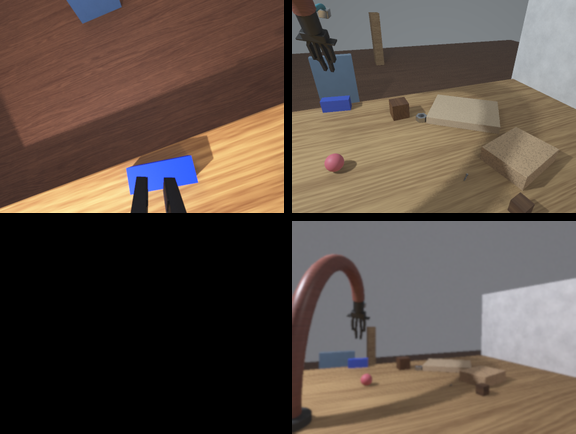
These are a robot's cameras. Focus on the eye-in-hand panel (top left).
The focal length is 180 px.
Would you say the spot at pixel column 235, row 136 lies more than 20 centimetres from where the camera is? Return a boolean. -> True
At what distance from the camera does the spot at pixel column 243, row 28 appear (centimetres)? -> About 111.6 centimetres
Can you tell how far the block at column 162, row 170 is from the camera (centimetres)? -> About 23.5 centimetres
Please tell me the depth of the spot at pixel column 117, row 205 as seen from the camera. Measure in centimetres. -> About 27.1 centimetres
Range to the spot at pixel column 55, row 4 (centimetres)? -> About 141.4 centimetres
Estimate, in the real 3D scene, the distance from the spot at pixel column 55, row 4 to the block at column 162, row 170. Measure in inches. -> About 64.6 inches
